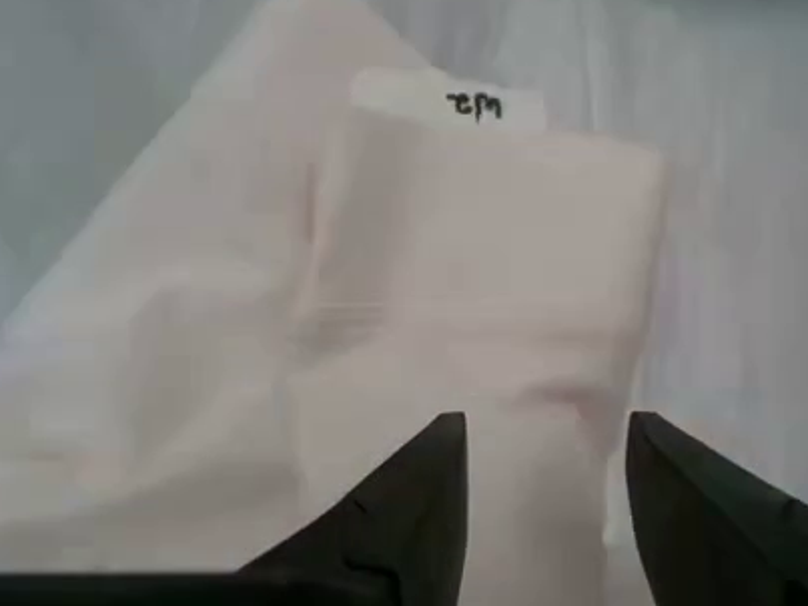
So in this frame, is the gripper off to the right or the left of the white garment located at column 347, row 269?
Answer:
Right
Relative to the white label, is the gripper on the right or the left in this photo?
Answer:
Right
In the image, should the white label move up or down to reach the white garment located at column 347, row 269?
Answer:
Down
